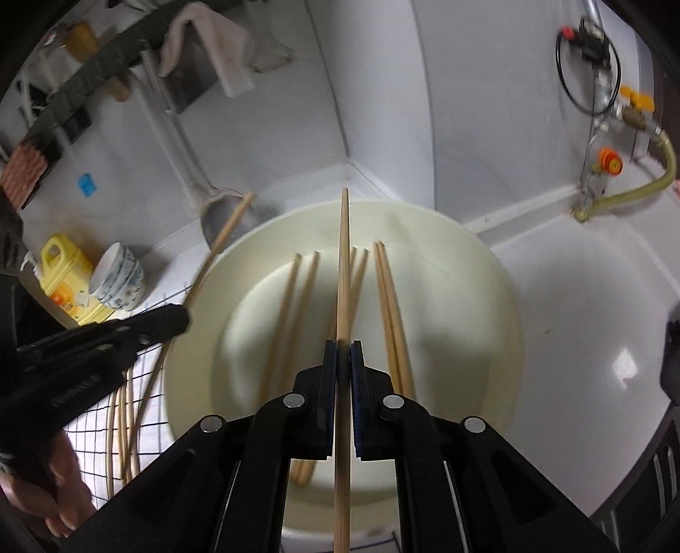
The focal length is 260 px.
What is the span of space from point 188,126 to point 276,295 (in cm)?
31.4

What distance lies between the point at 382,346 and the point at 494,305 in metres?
0.099

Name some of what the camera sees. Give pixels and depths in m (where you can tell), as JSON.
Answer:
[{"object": "white counter", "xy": [595, 319]}, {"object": "yellow detergent jug", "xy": [64, 272]}, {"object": "basin", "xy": [502, 298], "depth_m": 0.168}, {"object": "hose", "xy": [643, 192]}]

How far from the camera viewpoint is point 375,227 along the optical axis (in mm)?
274

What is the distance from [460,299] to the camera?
22.4 centimetres

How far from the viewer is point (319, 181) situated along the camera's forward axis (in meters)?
0.443

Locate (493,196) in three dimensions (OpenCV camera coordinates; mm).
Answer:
(170, -105, 243)

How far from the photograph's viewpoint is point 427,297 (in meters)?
0.235

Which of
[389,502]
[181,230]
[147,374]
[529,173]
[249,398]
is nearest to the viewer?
[389,502]

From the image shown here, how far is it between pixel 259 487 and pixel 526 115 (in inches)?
13.23

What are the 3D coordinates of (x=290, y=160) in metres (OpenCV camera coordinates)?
(-0.089, -0.225, 0.410)

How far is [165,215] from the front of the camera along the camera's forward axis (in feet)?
1.285

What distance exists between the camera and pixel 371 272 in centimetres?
26.7

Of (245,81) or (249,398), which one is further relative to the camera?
(245,81)

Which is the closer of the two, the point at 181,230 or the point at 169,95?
the point at 169,95

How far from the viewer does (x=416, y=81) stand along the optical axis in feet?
0.501

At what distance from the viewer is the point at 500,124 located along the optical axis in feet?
0.588

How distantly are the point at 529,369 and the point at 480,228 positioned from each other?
160 mm
